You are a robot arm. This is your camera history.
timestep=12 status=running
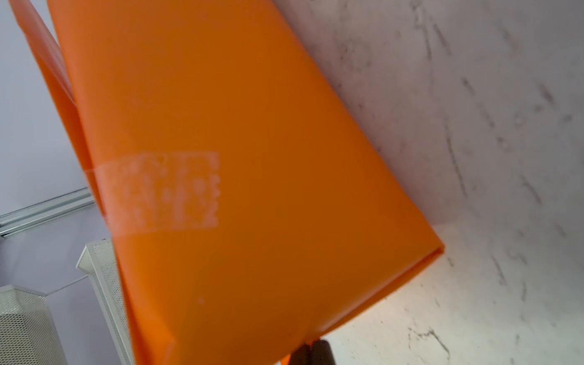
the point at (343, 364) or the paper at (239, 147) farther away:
the point at (343, 364)
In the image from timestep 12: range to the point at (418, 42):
7.7 centimeters
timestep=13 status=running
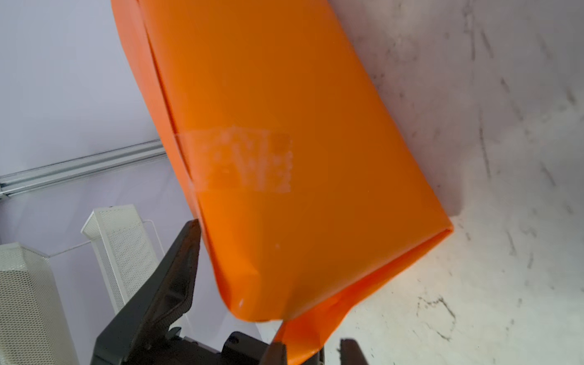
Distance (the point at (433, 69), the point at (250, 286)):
9.6 centimeters
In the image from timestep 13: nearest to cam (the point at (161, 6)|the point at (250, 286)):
the point at (250, 286)
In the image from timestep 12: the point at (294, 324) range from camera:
7.5 centimeters
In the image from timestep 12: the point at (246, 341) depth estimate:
7.1 centimeters
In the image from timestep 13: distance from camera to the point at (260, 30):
10.6 centimeters
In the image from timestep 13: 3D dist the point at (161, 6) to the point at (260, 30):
3.8 centimeters
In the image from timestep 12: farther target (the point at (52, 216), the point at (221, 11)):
the point at (52, 216)
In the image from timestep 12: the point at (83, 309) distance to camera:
57.3 centimeters
